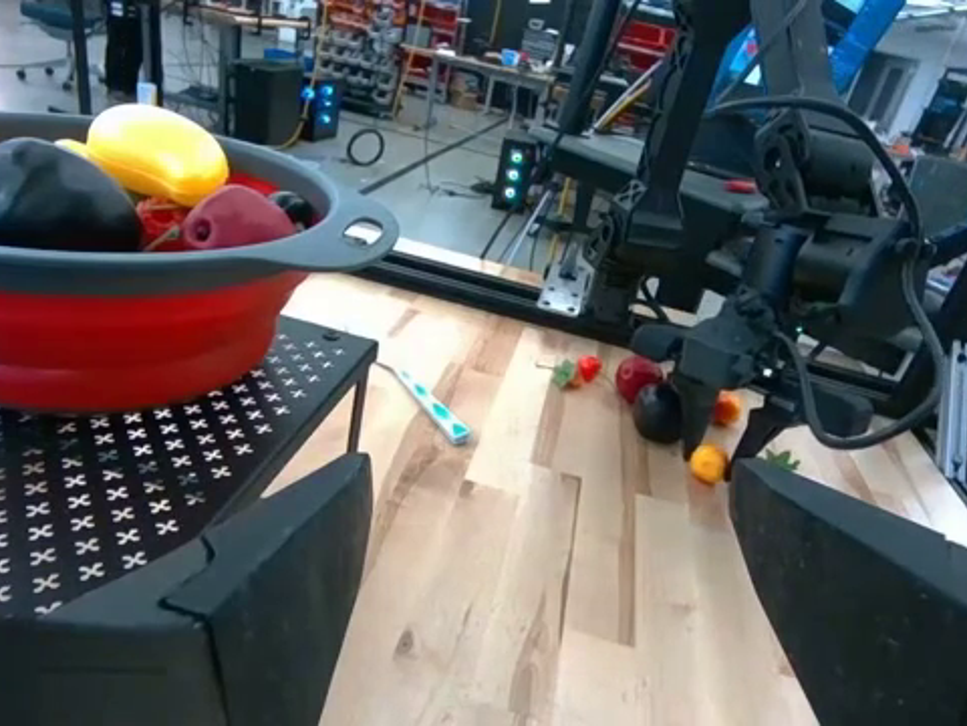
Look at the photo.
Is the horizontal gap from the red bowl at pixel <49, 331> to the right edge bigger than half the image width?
yes
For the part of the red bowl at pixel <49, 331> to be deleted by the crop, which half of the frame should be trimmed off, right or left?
left
